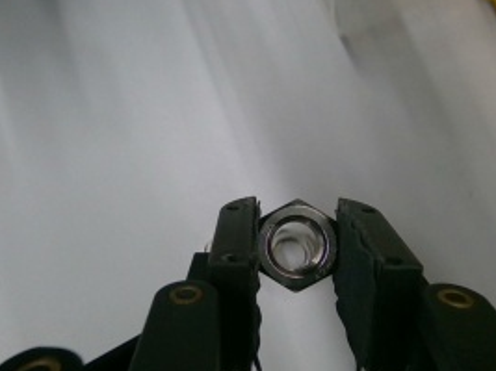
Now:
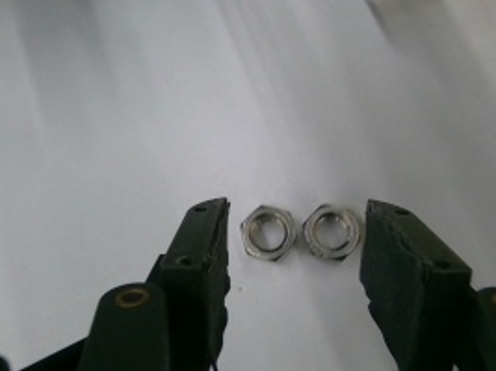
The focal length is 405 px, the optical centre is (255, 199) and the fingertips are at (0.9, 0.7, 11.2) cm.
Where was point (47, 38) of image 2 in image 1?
[18, 54]
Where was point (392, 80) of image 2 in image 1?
[359, 107]
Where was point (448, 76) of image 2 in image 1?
[409, 104]
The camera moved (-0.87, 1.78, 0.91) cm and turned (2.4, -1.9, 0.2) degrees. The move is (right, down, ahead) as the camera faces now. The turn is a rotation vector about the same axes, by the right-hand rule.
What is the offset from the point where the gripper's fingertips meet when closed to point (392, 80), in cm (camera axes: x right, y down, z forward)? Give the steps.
Match in image 1: (359, 107)
Lens distortion: small
With the camera's turn undone = (359, 107) rotated by (-2.4, 1.9, -0.2) degrees = (372, 124)
Parallax in y = 124 - 80 = 44 px
Pixels from centre = 124 - 199 = -75 px
Depth = (focal length * move down - pixels from centre * move ahead) / parallax = (405 * 1.78 - (-75) * 0.91) / 44 = (720.9 - (-68.25)) / 44 = 789.15 / 44 = 17.9 cm
Right of the camera = (x - centre x) * depth / focal length = (392 - 255) * 17.9 / 405 = 6.1 cm
Down from the camera = (y - centre y) * depth / focal length = (80 - 199) * 17.9 / 405 = -5.3 cm
From the fingertips = (right, down, depth) - fingertips = (6.1, -5.3, 17.9) - (0.9, 0.7, 11.2) = (5.2, -6.0, 6.7) cm
Is that point where the fingertips would close? no
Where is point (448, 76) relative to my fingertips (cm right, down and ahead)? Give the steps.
Match in image 1: (409, 104)
Lens distortion: small
With the camera's turn undone = (409, 104) rotated by (-2.4, 1.9, -0.2) degrees = (423, 120)
Parallax in y = 120 - 76 = 44 px
Pixels from centre = 120 - 199 = -79 px
Depth = (focal length * move down - pixels from centre * move ahead) / parallax = (405 * 1.78 - (-79) * 0.91) / 44 = (720.9 - (-71.89)) / 44 = 792.79 / 44 = 18.0 cm
Right of the camera = (x - centre x) * depth / focal length = (448 - 255) * 18.0 / 405 = 8.6 cm
Down from the camera = (y - centre y) * depth / focal length = (76 - 199) * 18.0 / 405 = -5.5 cm
From the fingertips = (right, down, depth) - fingertips = (8.6, -5.5, 18.0) - (0.9, 0.7, 11.2) = (7.7, -6.2, 6.8) cm
Is that point where the fingertips would close? no
